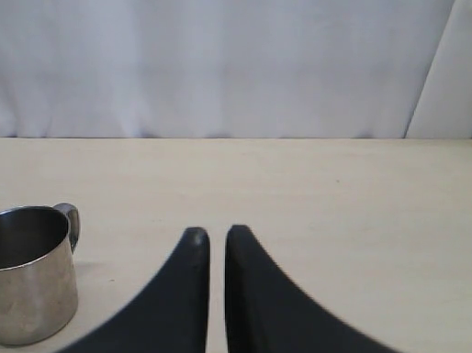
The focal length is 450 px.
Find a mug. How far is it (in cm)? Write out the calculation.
Pixel: (14, 254)
Edges: (15, 208), (25, 344)
Size in pixels = √((25 − 15)² + (344 − 208)²) = 136 px
Actual size ≈ 11.1 cm
Distance from the camera = focal length × actual size ÷ size in pixels = 450 × 11.1 ÷ 136 = 36.7 cm
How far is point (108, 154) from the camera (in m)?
0.674
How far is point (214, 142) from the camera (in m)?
0.714
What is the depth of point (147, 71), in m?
0.673
